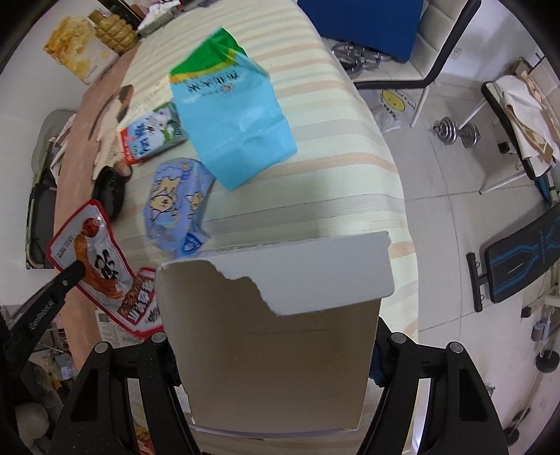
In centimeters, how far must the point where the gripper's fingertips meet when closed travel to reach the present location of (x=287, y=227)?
7.6

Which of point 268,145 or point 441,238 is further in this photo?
point 441,238

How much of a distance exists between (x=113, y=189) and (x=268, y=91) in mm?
255

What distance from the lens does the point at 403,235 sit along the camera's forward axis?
0.601ft

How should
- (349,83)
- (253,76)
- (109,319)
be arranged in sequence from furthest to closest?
1. (109,319)
2. (349,83)
3. (253,76)

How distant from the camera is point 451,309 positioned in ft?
2.403

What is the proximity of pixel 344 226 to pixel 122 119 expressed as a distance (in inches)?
16.05

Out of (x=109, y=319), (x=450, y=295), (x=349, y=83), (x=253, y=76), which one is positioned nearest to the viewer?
(x=253, y=76)

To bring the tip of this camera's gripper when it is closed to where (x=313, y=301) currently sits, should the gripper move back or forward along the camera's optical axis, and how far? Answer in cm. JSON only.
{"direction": "back", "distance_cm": 7.2}

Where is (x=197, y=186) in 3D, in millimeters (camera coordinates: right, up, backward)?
(-72, 47, -180)

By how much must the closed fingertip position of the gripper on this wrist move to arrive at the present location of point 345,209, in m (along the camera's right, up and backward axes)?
(0.057, 0.061, -0.050)

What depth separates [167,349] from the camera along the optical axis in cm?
7.2

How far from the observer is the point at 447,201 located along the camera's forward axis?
2.598 feet

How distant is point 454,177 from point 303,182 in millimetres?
1082

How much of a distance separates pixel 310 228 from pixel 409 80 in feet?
2.284

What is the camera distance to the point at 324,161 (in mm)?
186

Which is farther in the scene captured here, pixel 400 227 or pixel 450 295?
pixel 450 295

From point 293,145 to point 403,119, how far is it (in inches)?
38.58

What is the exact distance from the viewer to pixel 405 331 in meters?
0.164

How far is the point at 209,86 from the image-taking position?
16.6 cm

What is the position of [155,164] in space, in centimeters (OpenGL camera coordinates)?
(-15.7, 9.4, -23.3)

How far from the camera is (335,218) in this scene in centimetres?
18.1

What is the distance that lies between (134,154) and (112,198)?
0.084 m

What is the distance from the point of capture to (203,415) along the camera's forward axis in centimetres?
6.8

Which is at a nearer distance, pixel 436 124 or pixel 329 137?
pixel 329 137

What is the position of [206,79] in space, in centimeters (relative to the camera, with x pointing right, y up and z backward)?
(-7.3, 16.2, -16.7)

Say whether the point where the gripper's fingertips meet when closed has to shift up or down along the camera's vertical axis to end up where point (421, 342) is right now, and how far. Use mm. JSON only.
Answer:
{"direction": "down", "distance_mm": 455}
